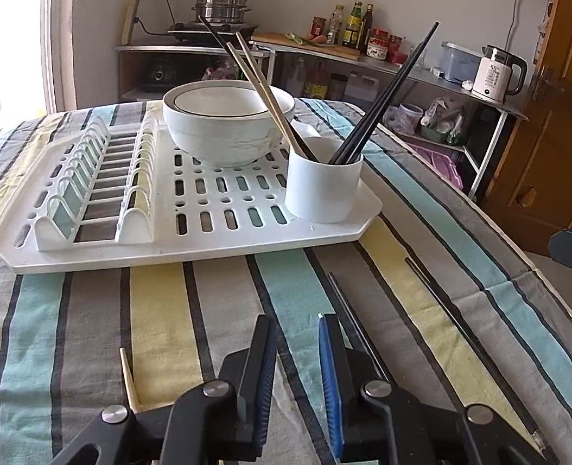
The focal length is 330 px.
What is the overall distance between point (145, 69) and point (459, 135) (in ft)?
5.32

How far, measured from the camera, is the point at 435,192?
0.42 metres

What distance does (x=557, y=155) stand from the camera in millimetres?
1216

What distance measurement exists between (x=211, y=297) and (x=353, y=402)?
0.18 m

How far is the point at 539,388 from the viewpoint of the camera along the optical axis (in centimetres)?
19.5

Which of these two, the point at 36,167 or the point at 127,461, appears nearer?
the point at 127,461

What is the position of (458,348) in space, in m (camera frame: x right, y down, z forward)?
(0.135, 0.091, 0.226)

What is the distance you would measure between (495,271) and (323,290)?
0.656 feet

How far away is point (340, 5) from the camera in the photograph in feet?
4.47

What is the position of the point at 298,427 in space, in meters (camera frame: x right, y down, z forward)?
(0.006, 0.113, 0.170)

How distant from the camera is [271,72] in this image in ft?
4.10

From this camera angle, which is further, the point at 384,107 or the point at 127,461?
the point at 384,107

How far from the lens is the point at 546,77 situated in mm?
1013

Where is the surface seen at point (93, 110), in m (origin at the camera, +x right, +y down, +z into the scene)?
(-0.351, -0.220, 0.503)

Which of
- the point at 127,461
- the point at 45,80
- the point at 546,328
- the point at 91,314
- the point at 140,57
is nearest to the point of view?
the point at 127,461

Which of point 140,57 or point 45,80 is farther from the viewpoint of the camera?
point 140,57

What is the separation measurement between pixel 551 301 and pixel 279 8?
5.675 feet

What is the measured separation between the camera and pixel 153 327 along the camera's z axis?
210 millimetres

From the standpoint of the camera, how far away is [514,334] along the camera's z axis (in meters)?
0.24

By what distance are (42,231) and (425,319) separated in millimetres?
322

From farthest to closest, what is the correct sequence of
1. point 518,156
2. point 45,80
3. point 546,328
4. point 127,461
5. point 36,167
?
point 518,156 → point 45,80 → point 36,167 → point 546,328 → point 127,461

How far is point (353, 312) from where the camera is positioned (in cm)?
24.2

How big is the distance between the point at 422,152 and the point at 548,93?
2.349 ft
